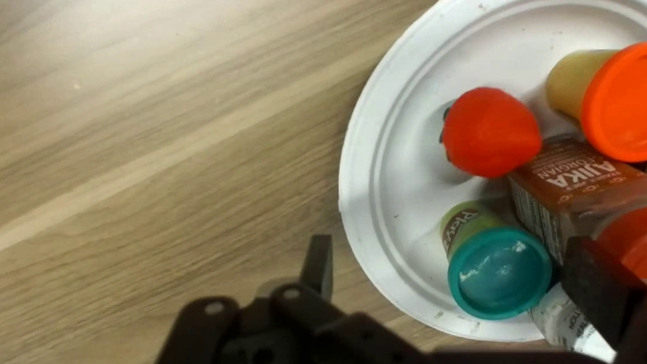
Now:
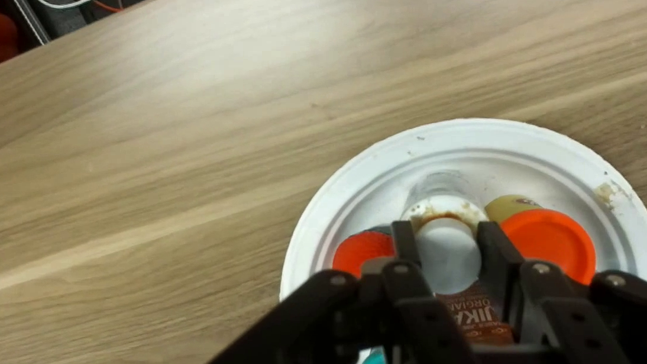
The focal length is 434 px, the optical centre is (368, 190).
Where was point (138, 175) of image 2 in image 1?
[141, 86]
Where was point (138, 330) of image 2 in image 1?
[166, 277]
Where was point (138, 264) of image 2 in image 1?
[156, 199]
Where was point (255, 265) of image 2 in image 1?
[298, 177]
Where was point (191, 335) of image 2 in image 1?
[231, 272]
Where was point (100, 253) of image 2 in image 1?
[106, 193]
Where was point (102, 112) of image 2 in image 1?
[81, 6]
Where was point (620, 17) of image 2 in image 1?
out of view
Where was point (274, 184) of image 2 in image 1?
[311, 75]
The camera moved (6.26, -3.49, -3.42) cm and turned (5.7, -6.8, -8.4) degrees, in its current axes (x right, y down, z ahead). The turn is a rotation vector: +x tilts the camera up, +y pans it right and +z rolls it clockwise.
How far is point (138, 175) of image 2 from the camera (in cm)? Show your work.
Match in image 1: (141, 86)
Lens distortion: small
Corrected for the turn = (141, 86) rotated by (-5.7, 6.8, 8.4) degrees = (220, 109)
Parallax in x = 220 - 138 = 82 px
Pixels from centre = 220 - 368 = -148 px
Depth = (focal length * move right - pixels from centre * move ahead) / parallax = (434 * 6.26 - (-148) * (-3.42)) / 82 = (2716.84 - 506.16) / 82 = 2210.68 / 82 = 27.0 cm
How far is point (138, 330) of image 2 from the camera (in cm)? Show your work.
Match in image 1: (166, 277)
Lens distortion: small
Corrected for the turn = (166, 277) rotated by (-5.7, 6.8, 8.4) degrees = (209, 291)
Parallax in x = 209 - 138 = 71 px
Pixels from centre = 209 - 368 = -159 px
Depth = (focal length * move right - pixels from centre * move ahead) / parallax = (434 * 6.26 - (-159) * (-3.42)) / 71 = (2716.84 - 543.78) / 71 = 2173.06 / 71 = 30.6 cm
